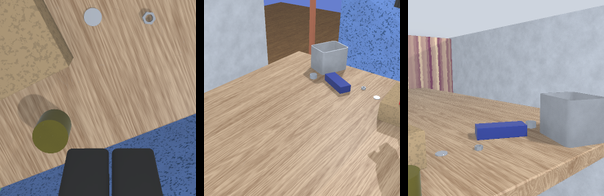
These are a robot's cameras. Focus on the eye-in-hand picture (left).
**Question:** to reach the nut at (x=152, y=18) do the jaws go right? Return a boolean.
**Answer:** true

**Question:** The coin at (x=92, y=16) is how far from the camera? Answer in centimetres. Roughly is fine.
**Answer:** 34 centimetres

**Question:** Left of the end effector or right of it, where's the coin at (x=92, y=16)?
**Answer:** left

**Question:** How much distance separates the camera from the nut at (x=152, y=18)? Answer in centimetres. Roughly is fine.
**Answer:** 34 centimetres

